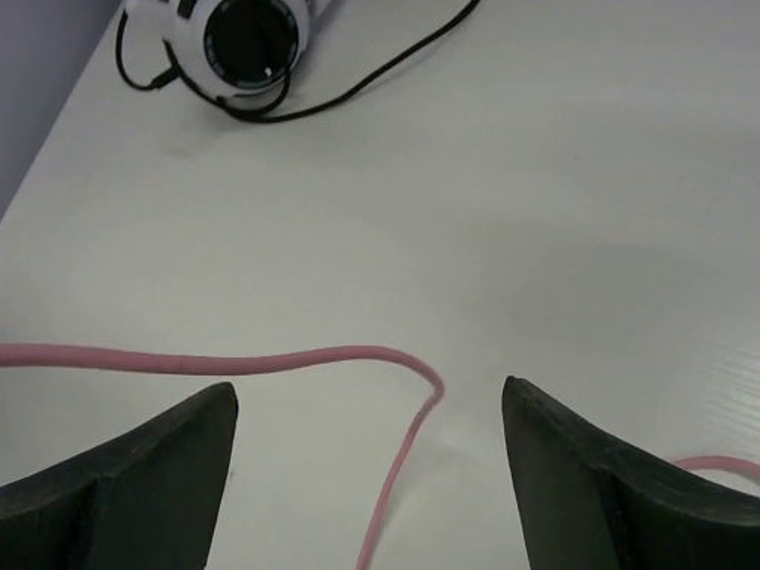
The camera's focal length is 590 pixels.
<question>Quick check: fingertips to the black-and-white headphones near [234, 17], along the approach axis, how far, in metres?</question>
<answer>0.310 m</answer>
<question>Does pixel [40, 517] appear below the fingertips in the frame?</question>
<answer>yes</answer>
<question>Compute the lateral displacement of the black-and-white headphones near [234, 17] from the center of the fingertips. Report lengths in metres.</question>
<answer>left: 0.092 m</answer>
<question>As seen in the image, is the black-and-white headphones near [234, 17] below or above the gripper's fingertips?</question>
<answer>above</answer>
